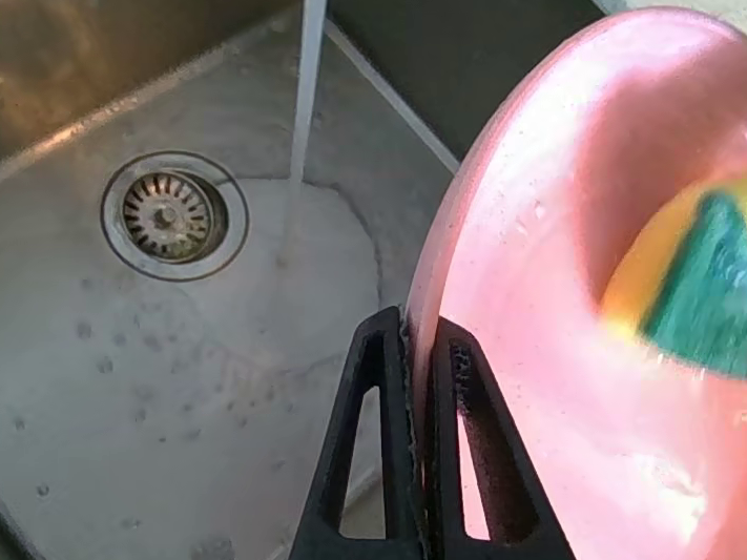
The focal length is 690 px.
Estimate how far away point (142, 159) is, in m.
0.58
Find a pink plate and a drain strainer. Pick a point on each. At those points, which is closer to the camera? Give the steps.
Pink plate: pixel (704, 469), depth ≈ 20.6 cm
Drain strainer: pixel (172, 206), depth ≈ 56.9 cm
Depths: 20.6 < 56.9
Closer to the camera: pink plate
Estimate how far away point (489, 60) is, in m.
0.54
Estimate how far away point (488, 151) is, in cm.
13.3
